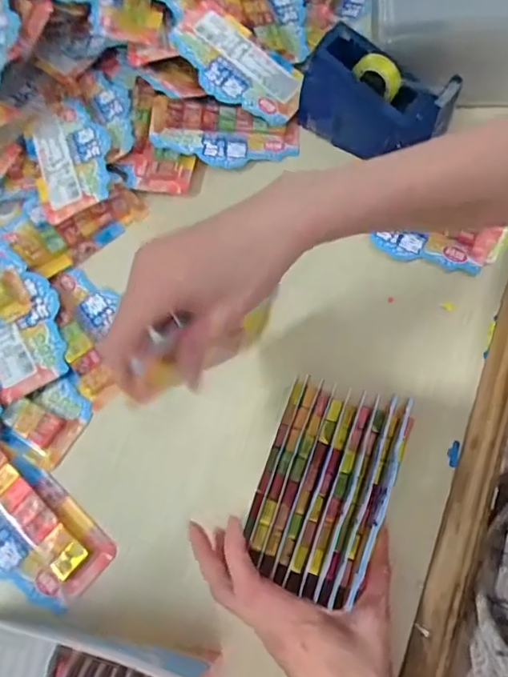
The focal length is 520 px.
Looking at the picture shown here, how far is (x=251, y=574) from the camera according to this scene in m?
0.308

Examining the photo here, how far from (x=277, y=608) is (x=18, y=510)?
0.715 ft

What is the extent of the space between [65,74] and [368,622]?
577 mm

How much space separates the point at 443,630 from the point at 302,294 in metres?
0.265

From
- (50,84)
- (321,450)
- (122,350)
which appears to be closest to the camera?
(122,350)

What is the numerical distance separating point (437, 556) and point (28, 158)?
510 millimetres

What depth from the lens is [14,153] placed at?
1.718 ft

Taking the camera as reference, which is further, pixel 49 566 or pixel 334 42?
pixel 334 42

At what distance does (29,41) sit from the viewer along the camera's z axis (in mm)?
541

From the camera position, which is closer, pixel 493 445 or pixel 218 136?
pixel 493 445

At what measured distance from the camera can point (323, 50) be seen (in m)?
0.454

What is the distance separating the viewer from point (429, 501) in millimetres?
385

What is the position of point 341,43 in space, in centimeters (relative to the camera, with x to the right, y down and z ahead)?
(7.6, -25.6, 45.2)

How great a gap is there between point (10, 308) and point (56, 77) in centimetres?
27.4

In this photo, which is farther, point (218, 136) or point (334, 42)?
point (218, 136)

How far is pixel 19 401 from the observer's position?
430 mm

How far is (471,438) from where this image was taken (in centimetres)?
38.5

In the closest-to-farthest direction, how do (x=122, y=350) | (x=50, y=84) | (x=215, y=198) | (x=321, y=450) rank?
1. (x=122, y=350)
2. (x=321, y=450)
3. (x=215, y=198)
4. (x=50, y=84)

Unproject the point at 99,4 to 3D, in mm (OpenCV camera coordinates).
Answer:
(-156, -338, 526)

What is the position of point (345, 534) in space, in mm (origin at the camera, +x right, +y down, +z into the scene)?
(61, 131, 347)

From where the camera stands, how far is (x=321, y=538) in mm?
347

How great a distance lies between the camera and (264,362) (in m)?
0.441

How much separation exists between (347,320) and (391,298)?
0.043 m
